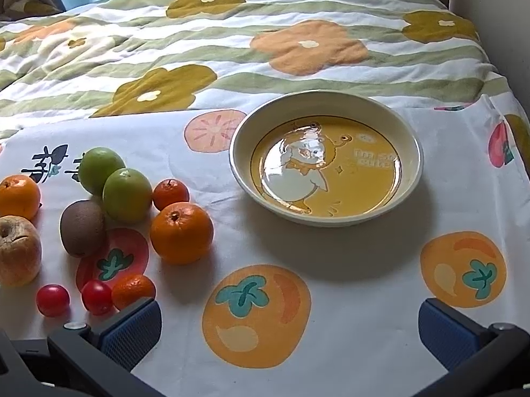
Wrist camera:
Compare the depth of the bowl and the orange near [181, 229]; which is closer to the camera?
orange

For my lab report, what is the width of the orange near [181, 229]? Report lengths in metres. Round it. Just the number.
0.06

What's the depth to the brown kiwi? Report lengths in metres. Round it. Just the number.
0.36

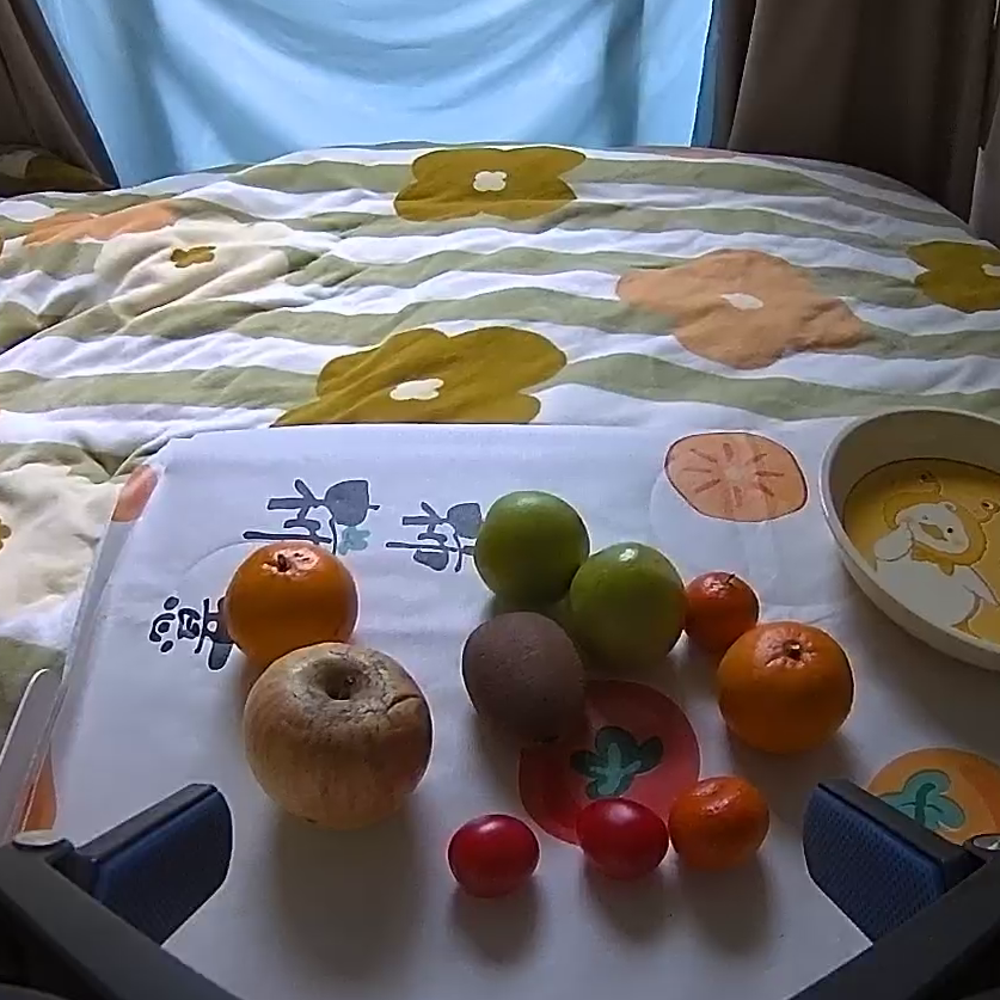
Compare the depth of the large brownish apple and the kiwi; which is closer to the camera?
large brownish apple

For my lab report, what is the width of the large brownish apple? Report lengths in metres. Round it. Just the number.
0.07

